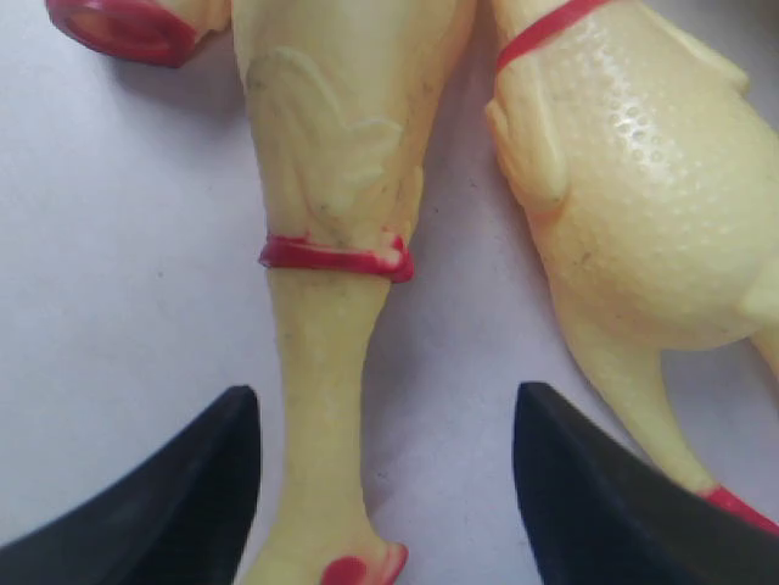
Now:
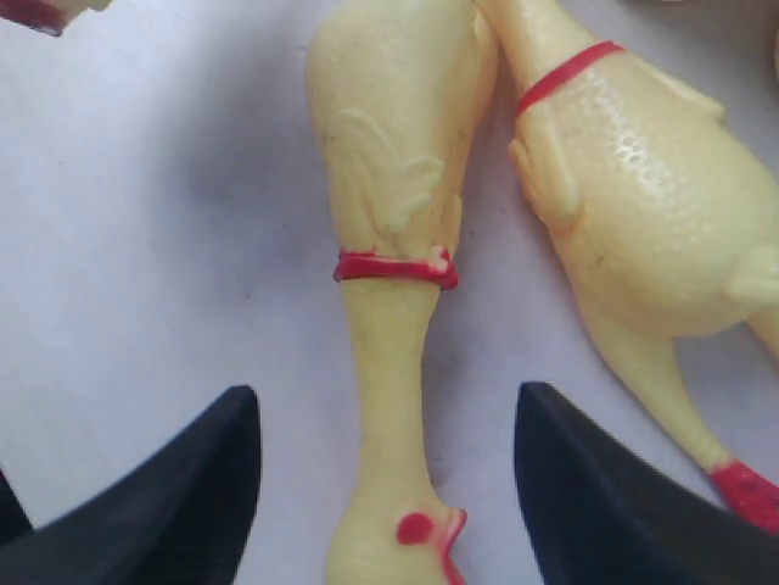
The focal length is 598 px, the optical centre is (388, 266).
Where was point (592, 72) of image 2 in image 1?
[592, 21]
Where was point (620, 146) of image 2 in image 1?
[622, 118]
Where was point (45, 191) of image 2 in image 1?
out of view
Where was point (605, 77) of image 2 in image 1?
[608, 28]
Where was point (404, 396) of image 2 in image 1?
[340, 415]
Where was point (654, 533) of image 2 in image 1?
on the gripper
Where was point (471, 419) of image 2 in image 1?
[422, 430]
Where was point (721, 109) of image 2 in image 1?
[743, 77]
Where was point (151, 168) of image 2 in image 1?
[44, 110]
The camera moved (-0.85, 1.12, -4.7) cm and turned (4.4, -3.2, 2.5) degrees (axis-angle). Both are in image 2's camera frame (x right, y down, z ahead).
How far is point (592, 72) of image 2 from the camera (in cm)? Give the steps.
In image 1: (592, 21)
Lens distortion: small
Corrected for the turn = (592, 21) rotated by (-4.4, 3.2, -2.5) degrees = (614, 60)
Parallax in x = 614 - 592 = 22 px
Pixels from centre = 614 - 388 = 226 px
Depth = (focal length * move right - pixels from centre * move ahead) / parallax = (598 * (-0.85) - 226 * (-4.7)) / 22 = (-508.3 - (-1062.2)) / 22 = 553.9 / 22 = 25.2 cm
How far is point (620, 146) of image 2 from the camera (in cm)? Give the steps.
In image 1: (622, 118)
Lens distortion: small
Corrected for the turn = (622, 118) rotated by (-4.4, 3.2, -2.5) degrees = (651, 152)
Parallax in x = 651 - 620 = 31 px
Pixels from centre = 651 - 388 = 263 px
Depth = (focal length * move right - pixels from centre * move ahead) / parallax = (598 * (-0.85) - 263 * (-4.7)) / 31 = (-508.3 - (-1236.1)) / 31 = 727.8 / 31 = 23.5 cm
